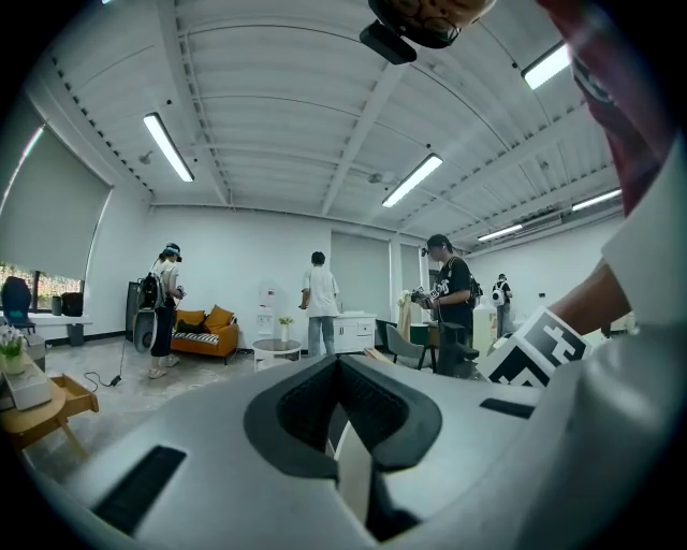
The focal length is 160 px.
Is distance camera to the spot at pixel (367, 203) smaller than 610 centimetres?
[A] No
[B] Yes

[B]

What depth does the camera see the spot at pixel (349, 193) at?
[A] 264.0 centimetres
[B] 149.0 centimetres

[A]

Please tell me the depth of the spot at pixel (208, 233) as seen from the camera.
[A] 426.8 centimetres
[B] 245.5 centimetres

[B]

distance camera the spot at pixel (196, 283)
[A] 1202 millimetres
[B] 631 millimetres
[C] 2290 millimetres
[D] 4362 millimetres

[C]

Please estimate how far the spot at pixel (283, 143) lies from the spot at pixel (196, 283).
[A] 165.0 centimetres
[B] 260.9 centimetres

[B]

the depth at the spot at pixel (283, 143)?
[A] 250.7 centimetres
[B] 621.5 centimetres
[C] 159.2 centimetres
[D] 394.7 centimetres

[C]

